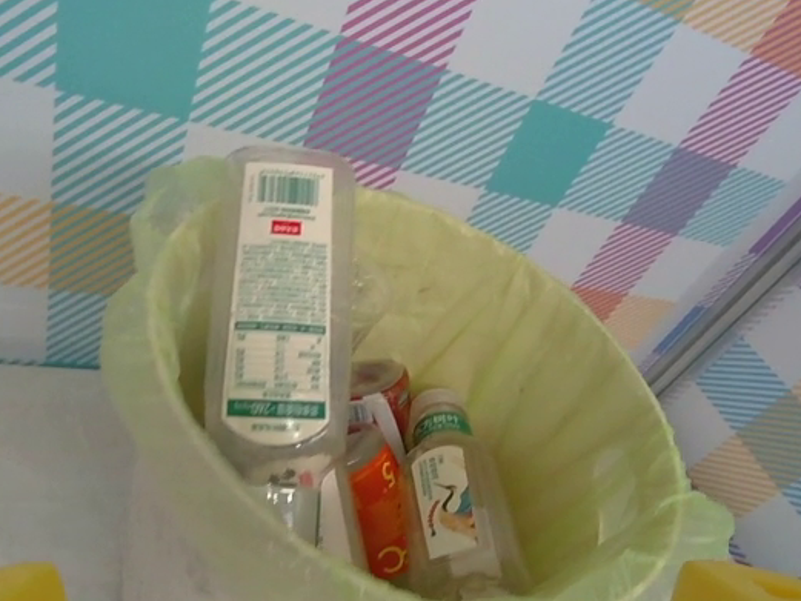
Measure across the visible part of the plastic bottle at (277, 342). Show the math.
Physical span: about 6.0 cm
Edge pixels: (210, 339), (351, 347)
Span in pixels = sqrt((351 - 210)^2 + (347 - 339)^2) = 141 px
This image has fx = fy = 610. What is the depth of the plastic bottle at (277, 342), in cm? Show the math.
Depth = focal length * physical span / span in pixels = 610 * 6.0 / 141 = 26.0 cm
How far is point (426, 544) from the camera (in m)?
0.314
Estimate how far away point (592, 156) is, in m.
0.550
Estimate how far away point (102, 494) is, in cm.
48.5
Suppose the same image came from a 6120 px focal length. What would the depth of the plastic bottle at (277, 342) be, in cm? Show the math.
Depth = focal length * physical span / span in pixels = 6120 * 6.0 / 141 = 260.4 cm
